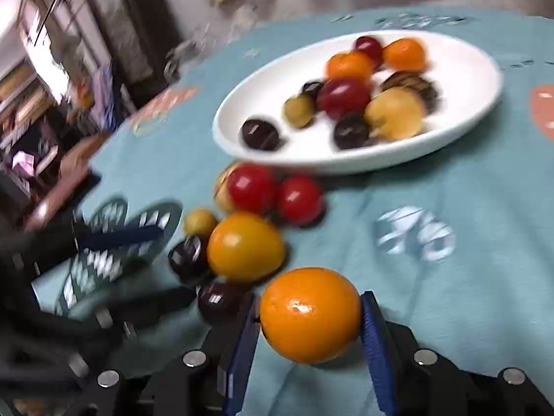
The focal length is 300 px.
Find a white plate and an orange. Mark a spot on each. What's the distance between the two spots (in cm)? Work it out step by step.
White plate: at (467, 77), depth ≈ 22.0 cm
Orange: at (311, 312), depth ≈ 9.8 cm
Offset across the image ≈ 20.9 cm
Depth offset = 22.0 − 9.8 = 12.2 cm
Total distance = √(offset across the image² + depth offset²) = √(20.9² + 12.2²) = 24.2 cm
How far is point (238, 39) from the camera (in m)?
0.614
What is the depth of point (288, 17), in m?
1.026
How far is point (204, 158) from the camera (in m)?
0.277
